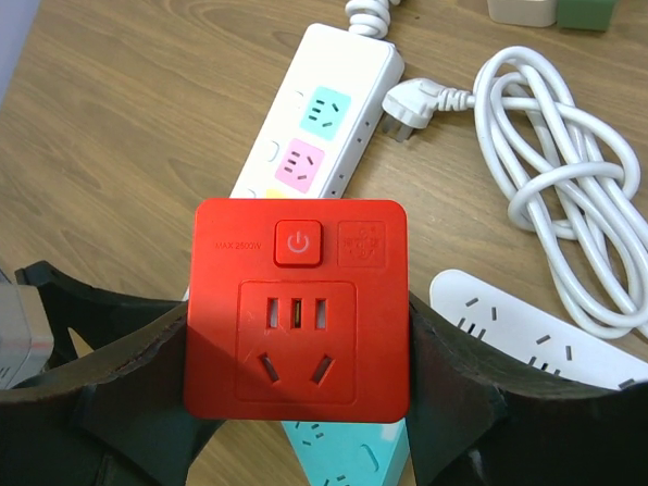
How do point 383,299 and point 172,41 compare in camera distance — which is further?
point 172,41

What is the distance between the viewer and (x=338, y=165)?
305mm

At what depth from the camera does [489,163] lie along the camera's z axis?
0.818 feet

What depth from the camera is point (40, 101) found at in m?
0.545

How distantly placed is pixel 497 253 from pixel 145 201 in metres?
0.337

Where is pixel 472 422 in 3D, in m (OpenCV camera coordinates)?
(0.025, 0.030, 0.071)

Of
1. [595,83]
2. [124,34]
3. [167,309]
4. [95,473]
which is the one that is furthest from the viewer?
[124,34]

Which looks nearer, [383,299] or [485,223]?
[383,299]

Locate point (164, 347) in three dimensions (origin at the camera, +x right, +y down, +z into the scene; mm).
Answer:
(-37, 24, 99)

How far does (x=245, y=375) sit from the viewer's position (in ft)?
0.358

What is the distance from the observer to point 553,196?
26.5cm

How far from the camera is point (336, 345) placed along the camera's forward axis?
0.110 metres

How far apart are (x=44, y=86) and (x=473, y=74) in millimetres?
533

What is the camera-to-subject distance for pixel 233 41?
40.0cm

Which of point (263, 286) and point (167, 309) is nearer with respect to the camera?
point (263, 286)

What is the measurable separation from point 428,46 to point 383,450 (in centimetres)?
27.7

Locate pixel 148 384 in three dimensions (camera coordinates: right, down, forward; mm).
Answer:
(-37, 30, 90)

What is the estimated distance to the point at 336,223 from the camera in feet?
0.384

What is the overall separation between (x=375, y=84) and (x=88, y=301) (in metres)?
0.242

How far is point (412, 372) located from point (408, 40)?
279 millimetres

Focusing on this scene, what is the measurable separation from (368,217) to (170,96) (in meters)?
0.385

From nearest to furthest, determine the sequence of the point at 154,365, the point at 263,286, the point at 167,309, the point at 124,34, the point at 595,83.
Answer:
the point at 154,365 < the point at 263,286 < the point at 595,83 < the point at 167,309 < the point at 124,34

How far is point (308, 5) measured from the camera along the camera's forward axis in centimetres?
36.5
